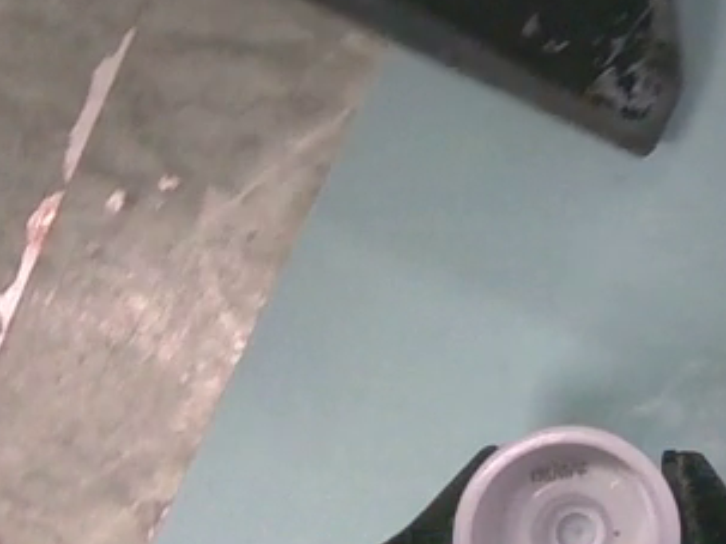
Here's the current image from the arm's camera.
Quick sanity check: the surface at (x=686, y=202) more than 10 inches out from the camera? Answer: no
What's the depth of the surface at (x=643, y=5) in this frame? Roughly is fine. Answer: The surface at (x=643, y=5) lies at roughly 5 inches from the camera.
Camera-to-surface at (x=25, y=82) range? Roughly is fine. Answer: The camera sees the surface at (x=25, y=82) at a depth of 7 inches.
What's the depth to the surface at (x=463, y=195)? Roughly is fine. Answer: The surface at (x=463, y=195) appears at a camera distance of 6 inches.
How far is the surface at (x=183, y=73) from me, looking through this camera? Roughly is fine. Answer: By my estimate, the surface at (x=183, y=73) is 7 inches from the camera.
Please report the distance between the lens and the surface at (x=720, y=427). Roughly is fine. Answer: The camera sees the surface at (x=720, y=427) at a depth of 6 inches.
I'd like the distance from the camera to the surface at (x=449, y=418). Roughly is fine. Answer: By my estimate, the surface at (x=449, y=418) is 6 inches from the camera.
